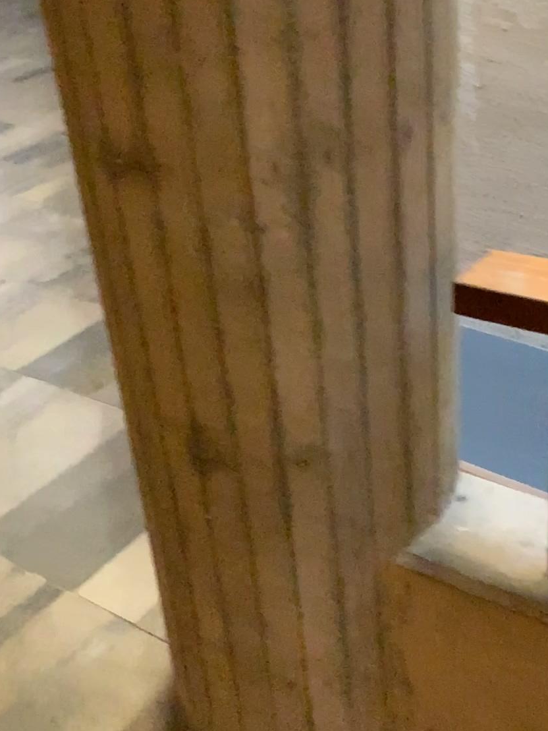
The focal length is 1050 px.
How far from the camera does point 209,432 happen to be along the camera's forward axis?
1437mm

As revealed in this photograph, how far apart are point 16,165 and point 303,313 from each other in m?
3.86

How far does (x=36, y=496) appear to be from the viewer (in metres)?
2.57

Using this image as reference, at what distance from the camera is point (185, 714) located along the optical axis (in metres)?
1.85

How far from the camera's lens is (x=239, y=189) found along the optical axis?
1242mm

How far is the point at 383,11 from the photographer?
1.18 metres

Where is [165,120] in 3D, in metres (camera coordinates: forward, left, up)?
(1.22, 0.13, 0.29)

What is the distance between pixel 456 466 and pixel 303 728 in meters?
0.49

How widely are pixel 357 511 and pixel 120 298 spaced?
0.45 m

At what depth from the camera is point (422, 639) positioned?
1.63m

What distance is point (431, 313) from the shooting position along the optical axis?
1453mm

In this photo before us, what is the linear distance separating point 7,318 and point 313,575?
218 centimetres

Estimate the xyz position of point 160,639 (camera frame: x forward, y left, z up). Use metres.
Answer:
(2.07, 0.22, -0.54)

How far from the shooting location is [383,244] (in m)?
1.33

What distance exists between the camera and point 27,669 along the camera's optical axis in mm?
2068

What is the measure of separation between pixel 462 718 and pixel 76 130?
106 cm

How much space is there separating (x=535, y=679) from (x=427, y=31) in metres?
0.91

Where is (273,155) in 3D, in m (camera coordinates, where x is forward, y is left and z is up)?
(1.22, 0.00, 0.25)
